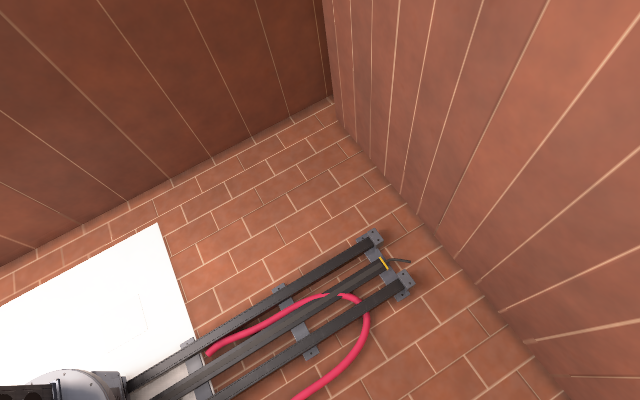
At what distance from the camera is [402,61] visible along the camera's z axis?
3.054ft

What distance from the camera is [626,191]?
54.6cm

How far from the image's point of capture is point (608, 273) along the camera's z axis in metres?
0.664

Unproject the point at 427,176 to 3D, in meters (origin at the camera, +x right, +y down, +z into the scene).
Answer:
(0.383, -0.084, 1.150)

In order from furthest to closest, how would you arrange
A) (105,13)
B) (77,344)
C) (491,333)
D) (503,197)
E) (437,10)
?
1. (77,344)
2. (491,333)
3. (105,13)
4. (503,197)
5. (437,10)

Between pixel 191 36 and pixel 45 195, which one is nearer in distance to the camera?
pixel 191 36

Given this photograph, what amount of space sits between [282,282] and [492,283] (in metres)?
0.797

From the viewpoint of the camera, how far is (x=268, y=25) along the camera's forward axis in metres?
1.334

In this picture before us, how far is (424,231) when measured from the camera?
1386 mm

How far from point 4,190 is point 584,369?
211.0cm

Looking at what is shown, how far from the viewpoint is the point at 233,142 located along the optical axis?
172.4 cm

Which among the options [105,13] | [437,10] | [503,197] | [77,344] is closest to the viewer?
[437,10]

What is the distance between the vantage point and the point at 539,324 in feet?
3.249

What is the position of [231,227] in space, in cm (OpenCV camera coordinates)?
(-41.6, 12.9, 151.6)

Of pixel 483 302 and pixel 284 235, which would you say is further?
pixel 284 235

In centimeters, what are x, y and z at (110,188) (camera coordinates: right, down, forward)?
(-100.5, -5.5, 154.8)

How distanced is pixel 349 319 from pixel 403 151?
0.667m

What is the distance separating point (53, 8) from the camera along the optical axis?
0.960 meters

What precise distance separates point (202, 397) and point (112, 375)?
325mm

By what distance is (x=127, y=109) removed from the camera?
4.269 feet

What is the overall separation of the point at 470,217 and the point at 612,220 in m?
0.441

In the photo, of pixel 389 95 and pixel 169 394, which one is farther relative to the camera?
pixel 169 394

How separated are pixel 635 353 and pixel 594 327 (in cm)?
8.3
